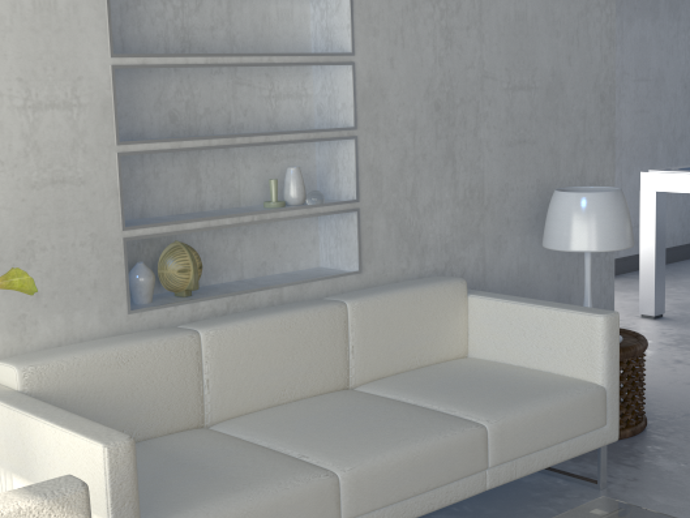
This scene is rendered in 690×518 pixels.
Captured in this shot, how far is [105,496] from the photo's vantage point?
2.55m

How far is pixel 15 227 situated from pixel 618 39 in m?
5.33

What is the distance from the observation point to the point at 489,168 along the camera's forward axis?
4482 millimetres

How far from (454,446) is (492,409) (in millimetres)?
251

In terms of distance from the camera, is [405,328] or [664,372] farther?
[664,372]

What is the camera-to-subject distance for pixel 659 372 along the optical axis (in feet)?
17.2

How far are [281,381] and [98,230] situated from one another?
72cm

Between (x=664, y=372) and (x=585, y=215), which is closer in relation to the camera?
(x=585, y=215)

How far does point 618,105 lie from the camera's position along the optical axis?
7.67m

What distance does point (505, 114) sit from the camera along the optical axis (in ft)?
14.8

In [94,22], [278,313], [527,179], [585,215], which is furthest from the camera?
[527,179]

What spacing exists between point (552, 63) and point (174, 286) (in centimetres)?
191

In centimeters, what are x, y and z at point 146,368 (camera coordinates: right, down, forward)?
(-56, 31, 327)

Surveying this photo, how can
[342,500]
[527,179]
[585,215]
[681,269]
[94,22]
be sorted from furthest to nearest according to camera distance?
[681,269] → [527,179] → [585,215] → [94,22] → [342,500]

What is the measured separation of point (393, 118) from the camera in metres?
4.12

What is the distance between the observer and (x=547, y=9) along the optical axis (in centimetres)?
462

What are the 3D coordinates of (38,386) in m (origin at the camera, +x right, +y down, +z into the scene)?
(-0.80, 0.34, 3.06)

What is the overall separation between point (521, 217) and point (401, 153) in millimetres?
719

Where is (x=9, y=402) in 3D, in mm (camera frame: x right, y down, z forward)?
(-832, 357, 2909)

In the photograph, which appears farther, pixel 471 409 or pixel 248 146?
pixel 248 146

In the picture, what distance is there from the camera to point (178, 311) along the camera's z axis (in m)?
3.61

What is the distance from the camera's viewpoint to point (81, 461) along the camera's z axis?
262 centimetres

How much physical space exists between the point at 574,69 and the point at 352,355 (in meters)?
1.74
